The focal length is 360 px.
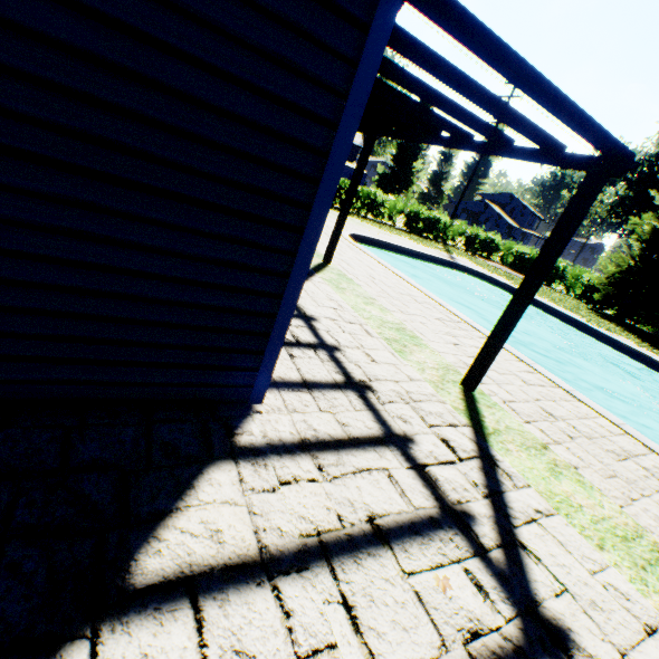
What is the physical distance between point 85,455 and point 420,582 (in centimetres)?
215

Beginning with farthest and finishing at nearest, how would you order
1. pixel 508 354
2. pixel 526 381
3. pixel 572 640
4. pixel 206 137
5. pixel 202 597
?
pixel 508 354, pixel 526 381, pixel 572 640, pixel 206 137, pixel 202 597

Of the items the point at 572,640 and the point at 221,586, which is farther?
the point at 572,640

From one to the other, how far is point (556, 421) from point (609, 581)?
8.62 ft

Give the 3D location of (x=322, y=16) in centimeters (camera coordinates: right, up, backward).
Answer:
(-4, 165, -189)

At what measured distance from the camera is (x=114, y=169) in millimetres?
1842

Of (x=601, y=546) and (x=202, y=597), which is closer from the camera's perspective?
(x=202, y=597)

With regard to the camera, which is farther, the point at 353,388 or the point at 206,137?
the point at 353,388

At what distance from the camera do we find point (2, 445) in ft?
6.50

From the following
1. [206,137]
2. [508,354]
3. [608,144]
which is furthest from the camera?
[508,354]

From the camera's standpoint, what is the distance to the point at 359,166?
7682mm

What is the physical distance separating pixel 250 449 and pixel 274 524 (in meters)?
0.60

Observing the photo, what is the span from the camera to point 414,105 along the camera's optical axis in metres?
5.10

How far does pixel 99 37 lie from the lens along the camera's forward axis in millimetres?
1582

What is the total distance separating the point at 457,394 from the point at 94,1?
4720mm

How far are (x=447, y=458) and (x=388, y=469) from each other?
756 mm

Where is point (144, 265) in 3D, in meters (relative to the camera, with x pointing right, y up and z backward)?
(-1.12, 0.39, -2.14)

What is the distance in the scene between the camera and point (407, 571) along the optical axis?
219 centimetres

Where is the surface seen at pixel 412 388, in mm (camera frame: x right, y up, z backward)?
(1013, -719, -4390)

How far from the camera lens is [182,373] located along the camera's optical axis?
103 inches

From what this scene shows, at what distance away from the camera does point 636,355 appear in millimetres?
13648

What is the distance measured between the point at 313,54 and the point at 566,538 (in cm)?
395

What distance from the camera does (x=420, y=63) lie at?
3.28m
